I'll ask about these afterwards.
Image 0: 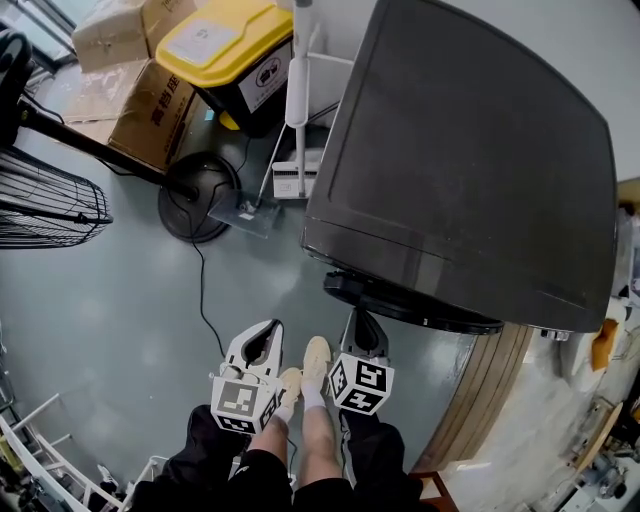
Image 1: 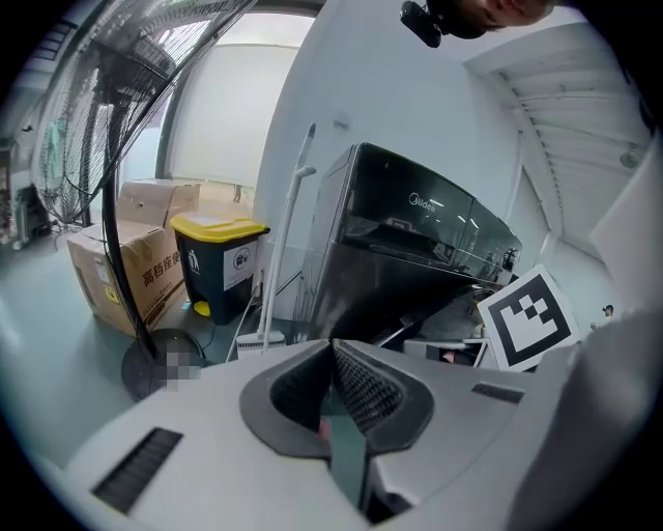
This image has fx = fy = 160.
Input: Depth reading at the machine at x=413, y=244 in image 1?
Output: 217 mm
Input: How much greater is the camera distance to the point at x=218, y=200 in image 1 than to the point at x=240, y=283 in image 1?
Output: 249 mm
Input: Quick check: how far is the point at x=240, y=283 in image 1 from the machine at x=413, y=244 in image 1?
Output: 895 mm
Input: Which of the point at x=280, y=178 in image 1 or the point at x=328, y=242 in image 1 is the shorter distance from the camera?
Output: the point at x=328, y=242 in image 1
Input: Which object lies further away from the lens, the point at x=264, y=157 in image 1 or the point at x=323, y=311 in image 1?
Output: the point at x=264, y=157 in image 1
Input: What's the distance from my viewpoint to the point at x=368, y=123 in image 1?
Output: 764 mm
